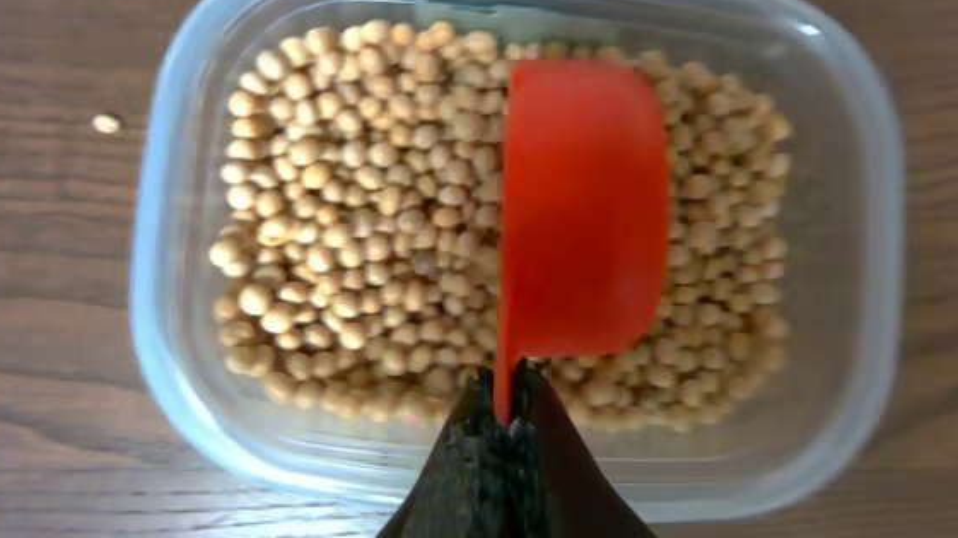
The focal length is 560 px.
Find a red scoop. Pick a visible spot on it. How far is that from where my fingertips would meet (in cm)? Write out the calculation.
Where the fingertips would meet: pixel (490, 431), depth ~ 9.5 cm
Red scoop: pixel (586, 216), depth ~ 9.6 cm
Forward = object depth - fingertip depth = 9.6 - 9.5 = 0.1 cm
Right of the fingertips ~ 1.7 cm
Down from the fingertips ~ -3.7 cm
Total distance = sqrt(forward**2 + right**2 + down**2) = sqrt(0.1**2 + 1.7**2 + (-3.7)**2) = 4.1 cm
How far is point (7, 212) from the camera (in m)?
0.176
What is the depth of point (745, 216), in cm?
14.4
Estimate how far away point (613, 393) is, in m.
0.137
